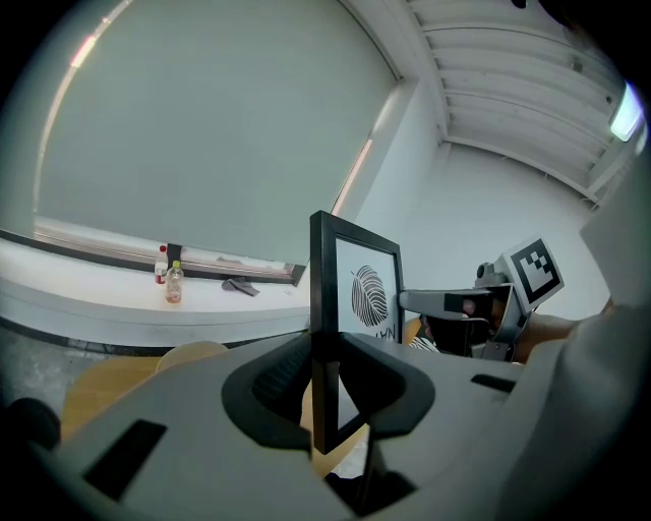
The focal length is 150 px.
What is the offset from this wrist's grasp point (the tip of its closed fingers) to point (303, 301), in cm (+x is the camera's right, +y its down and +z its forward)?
(-21.2, 32.0, 119.1)

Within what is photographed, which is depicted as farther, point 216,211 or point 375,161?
point 375,161

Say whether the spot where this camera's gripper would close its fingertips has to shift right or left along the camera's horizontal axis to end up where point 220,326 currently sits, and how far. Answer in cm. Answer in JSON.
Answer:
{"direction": "left", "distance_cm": 64.9}

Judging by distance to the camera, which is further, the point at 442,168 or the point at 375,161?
the point at 442,168

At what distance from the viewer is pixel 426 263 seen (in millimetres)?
1885

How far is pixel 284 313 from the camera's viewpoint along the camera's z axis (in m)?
1.105

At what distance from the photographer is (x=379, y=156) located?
44.27 inches

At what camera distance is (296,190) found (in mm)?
1024

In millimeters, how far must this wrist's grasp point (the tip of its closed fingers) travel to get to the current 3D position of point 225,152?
978

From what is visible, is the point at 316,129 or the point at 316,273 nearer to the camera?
the point at 316,273

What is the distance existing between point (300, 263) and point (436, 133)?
2.527 metres

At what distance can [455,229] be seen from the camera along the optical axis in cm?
168.6

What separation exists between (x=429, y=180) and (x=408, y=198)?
0.713 m

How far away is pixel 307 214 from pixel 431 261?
1747 millimetres

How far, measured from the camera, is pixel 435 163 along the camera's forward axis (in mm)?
1805

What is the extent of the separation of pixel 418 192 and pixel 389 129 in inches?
40.19

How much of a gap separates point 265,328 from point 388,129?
1.954 m

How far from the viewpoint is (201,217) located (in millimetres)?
712

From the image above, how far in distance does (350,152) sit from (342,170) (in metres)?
0.177

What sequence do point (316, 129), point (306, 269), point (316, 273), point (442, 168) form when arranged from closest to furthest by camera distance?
point (316, 273) < point (316, 129) < point (306, 269) < point (442, 168)

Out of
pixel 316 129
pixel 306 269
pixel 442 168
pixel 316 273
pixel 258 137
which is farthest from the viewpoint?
pixel 442 168

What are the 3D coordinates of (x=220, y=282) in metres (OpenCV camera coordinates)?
(-0.785, 0.173, 0.991)

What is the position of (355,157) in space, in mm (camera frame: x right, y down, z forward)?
(249, -892, 1192)

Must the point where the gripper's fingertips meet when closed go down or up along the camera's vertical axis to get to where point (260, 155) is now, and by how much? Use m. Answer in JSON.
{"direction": "up", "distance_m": 0.660}

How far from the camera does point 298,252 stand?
4.295 ft

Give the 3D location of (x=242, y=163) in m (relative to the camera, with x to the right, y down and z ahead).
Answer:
(-0.474, -0.538, 0.719)

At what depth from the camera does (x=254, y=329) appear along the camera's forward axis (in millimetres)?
964
